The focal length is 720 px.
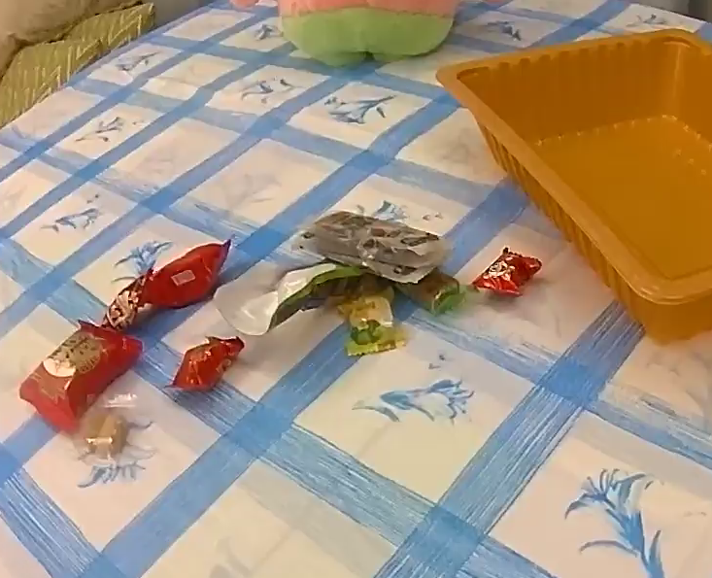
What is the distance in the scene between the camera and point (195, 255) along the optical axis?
434mm

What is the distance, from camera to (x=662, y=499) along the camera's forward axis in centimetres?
28.7

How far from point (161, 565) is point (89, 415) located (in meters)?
0.116

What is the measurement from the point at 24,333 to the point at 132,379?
11.7 centimetres

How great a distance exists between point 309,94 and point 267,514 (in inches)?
16.68

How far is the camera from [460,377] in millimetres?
363

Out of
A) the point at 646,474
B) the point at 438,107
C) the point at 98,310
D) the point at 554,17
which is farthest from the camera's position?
the point at 554,17

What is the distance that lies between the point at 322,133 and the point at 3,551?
0.392 m

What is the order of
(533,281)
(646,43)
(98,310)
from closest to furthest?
(533,281), (98,310), (646,43)

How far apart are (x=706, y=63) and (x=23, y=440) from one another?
1.722ft

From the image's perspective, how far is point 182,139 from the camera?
2.057 feet

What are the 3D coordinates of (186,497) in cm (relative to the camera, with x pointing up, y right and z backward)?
(-9.8, -8.4, -33.6)

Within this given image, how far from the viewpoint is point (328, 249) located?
409mm

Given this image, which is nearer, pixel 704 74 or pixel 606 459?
pixel 606 459

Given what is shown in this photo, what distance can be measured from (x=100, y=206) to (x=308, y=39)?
0.242 meters

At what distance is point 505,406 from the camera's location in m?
0.343

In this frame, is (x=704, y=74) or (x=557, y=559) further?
(x=704, y=74)

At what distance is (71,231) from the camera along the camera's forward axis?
54.9 cm

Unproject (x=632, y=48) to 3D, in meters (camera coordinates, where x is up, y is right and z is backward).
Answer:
(0.191, 0.201, -0.503)

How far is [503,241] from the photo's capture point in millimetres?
444

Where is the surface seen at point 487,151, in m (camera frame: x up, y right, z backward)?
(0.103, 0.093, -0.521)

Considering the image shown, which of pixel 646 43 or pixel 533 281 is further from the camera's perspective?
pixel 646 43

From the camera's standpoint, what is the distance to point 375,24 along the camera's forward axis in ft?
2.034
